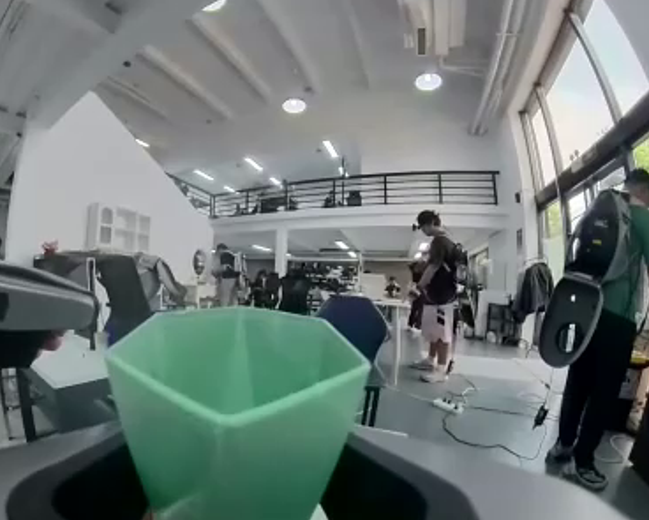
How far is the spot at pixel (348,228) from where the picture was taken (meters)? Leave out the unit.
6.87
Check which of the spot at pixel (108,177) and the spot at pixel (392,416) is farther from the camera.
spot at pixel (108,177)
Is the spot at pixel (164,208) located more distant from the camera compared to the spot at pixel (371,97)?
No.
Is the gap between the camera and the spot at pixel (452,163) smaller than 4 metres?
No.
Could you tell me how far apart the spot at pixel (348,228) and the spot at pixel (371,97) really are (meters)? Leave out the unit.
3.47
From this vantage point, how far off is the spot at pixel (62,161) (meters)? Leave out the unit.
2.28
